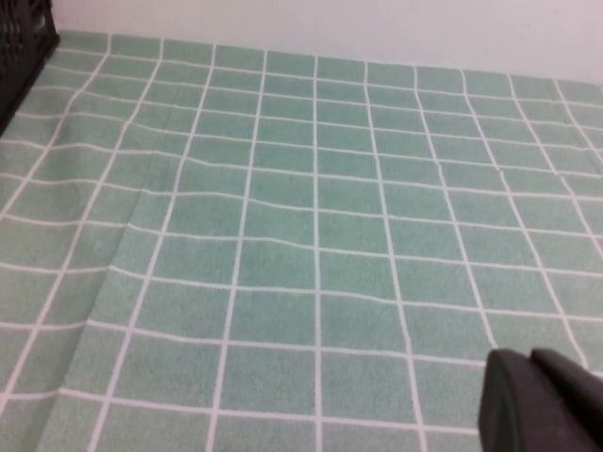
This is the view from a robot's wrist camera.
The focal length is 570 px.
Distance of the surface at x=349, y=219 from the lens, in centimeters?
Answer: Roughly 37.5 centimeters
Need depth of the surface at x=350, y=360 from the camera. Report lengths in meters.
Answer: Roughly 0.291 meters
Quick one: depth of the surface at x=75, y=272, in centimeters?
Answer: Roughly 31.1 centimeters
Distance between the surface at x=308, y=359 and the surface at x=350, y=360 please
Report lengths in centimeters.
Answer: Roughly 2.1 centimeters
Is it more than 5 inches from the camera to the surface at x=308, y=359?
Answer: Yes
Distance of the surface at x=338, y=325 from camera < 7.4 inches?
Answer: No
